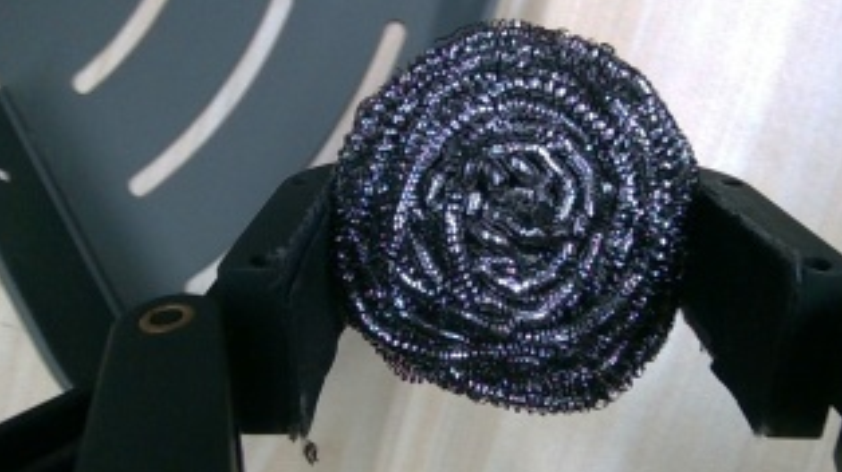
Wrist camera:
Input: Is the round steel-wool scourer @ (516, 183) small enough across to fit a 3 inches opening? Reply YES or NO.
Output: YES.
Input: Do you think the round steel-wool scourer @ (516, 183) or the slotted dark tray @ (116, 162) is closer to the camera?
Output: round steel-wool scourer
